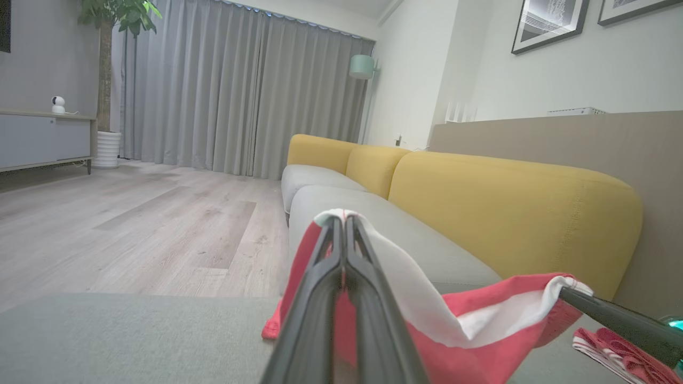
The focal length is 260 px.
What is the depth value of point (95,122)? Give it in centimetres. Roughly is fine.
218 cm.
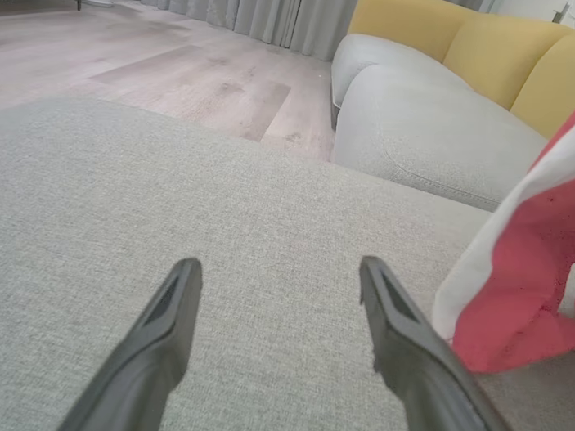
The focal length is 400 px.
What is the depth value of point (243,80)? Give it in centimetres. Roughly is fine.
218 cm.
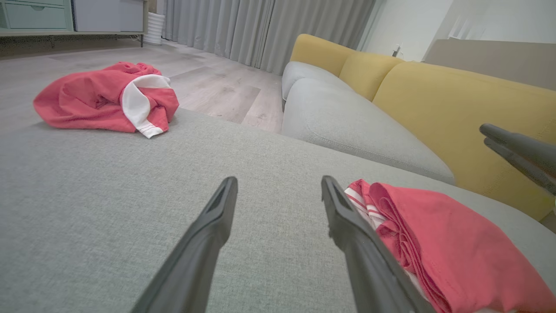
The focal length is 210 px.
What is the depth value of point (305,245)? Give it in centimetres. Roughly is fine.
21 cm.
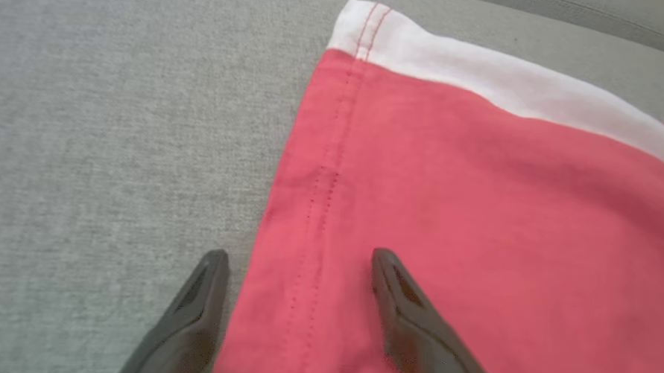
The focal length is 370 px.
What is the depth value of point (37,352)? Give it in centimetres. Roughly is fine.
7 cm.
